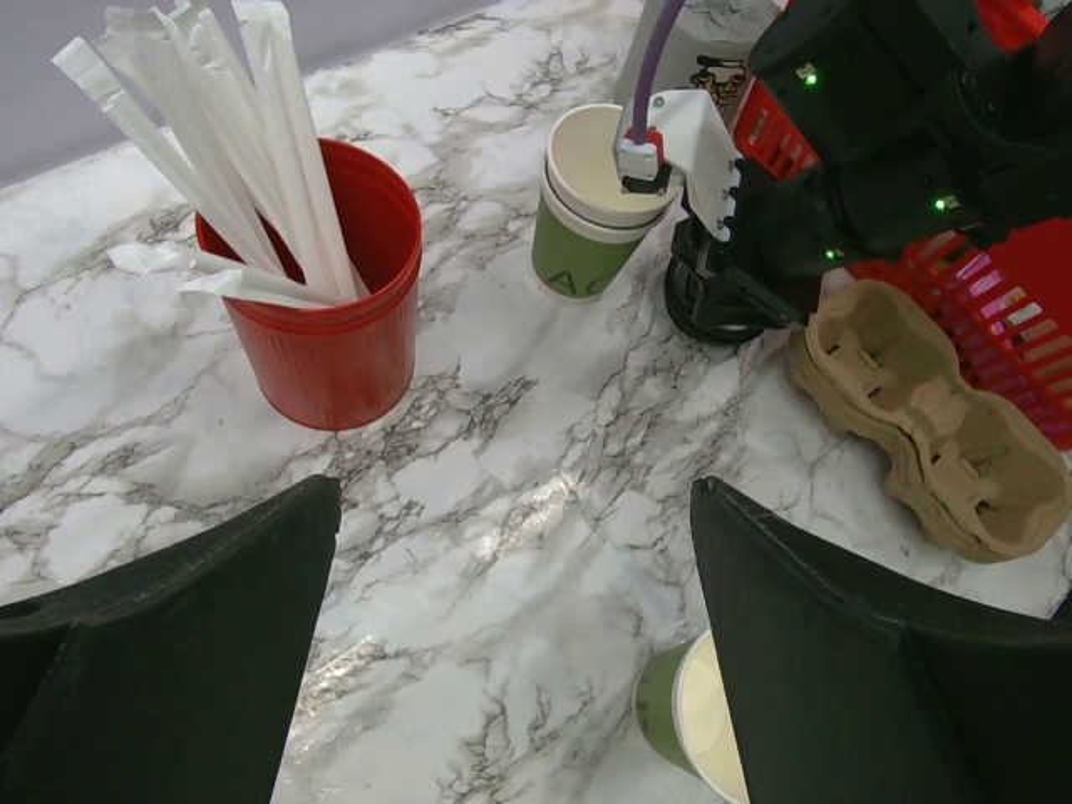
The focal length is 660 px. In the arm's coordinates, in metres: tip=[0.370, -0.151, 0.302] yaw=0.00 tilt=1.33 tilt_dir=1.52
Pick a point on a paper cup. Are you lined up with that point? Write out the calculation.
Paper cup: pixel (679, 699)
Going straight down, the gripper lands at: (443, 639)
Error right in the image ≈ 0.107 m
Error up in the image ≈ -0.037 m
Image right, in the arm's axes = (cos(yaw), sin(yaw)) = (cos(0.00), sin(0.00)) = (1.000, 0.000)
Image up, in the arm's axes = (-sin(yaw), cos(yaw)) = (0.000, 1.000)
Move = error right · image right + error up · image up = 0.107 · (1.000, 0.000) + (-0.037) · (0.000, 1.000) = (0.107, -0.037) m
Goal = tip + move = (0.370, -0.151) + (0.107, -0.037) = (0.477, -0.188) m
Distance to move = √(0.107² + (-0.037)²) = 0.113 m
Lined up (within 0.02 m)? 0.113 ≥ 0.02, so no
